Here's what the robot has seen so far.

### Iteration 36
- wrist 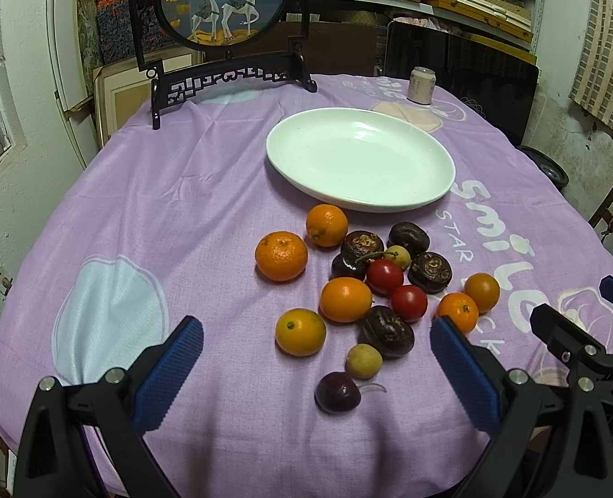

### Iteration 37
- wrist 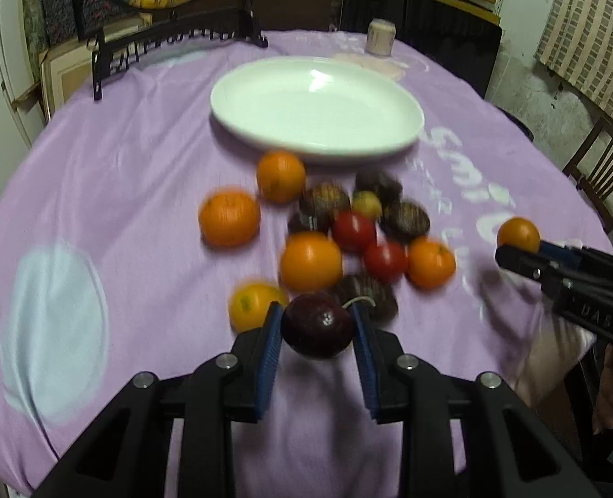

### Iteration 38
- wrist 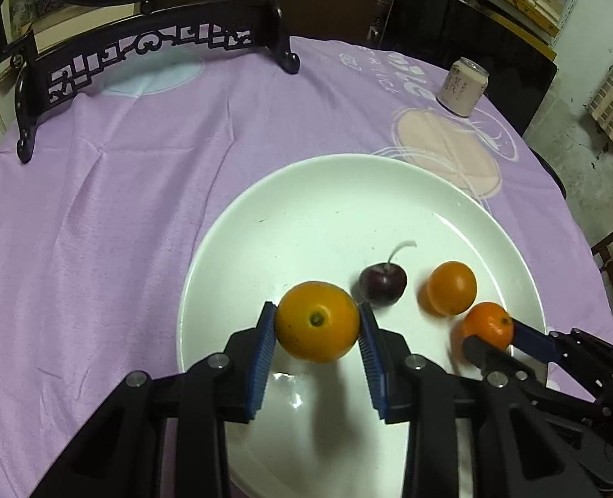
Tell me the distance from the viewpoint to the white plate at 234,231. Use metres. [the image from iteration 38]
0.157 m or so.

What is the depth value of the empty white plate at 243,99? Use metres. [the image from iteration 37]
Its depth is about 0.313 m.


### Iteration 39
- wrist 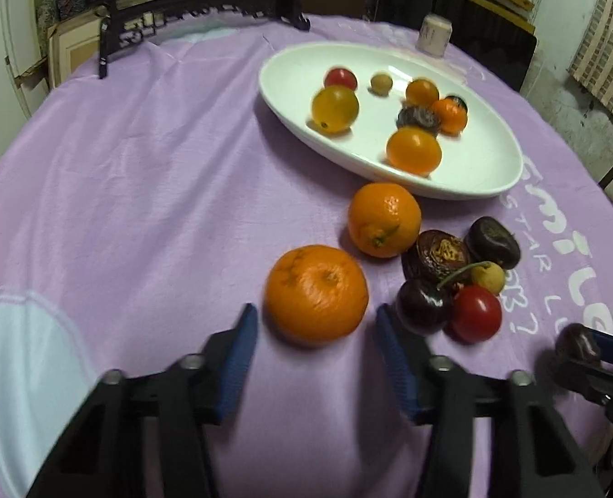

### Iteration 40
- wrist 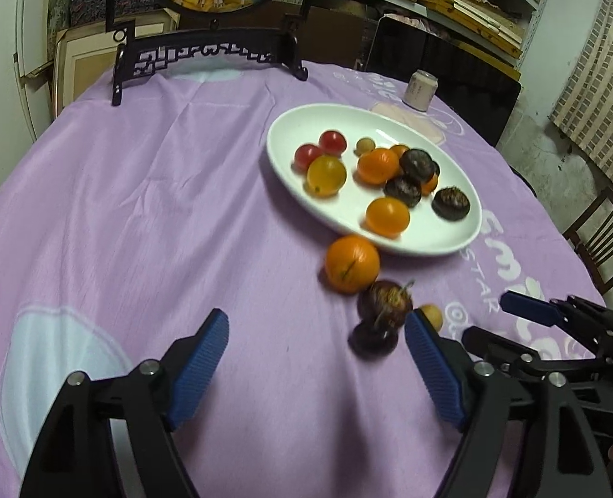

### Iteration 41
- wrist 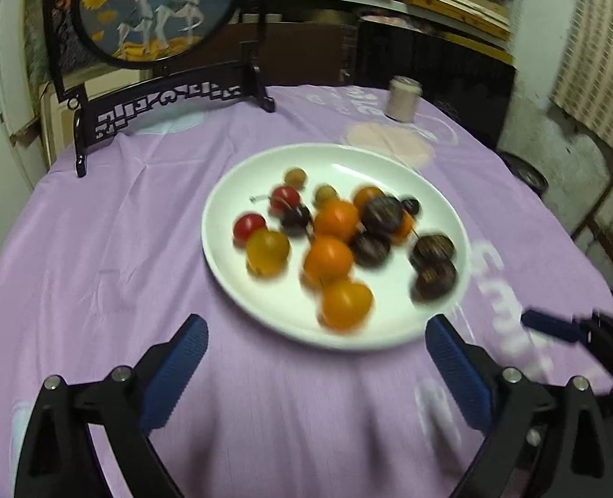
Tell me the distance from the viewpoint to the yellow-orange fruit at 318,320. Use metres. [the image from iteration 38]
The depth is 0.099 m.

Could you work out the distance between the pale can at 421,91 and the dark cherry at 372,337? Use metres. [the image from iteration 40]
About 0.574 m, straight-line.

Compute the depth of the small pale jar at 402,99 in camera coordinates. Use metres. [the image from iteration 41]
It's about 0.480 m away.

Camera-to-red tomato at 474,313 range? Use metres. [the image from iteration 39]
That's 0.119 m.

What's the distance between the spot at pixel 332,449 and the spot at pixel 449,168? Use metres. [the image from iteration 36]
Around 0.348 m, point to point.

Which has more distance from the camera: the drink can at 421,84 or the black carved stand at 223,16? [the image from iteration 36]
The drink can, by depth.

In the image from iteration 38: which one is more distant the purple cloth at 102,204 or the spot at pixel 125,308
The purple cloth at 102,204 is deeper.

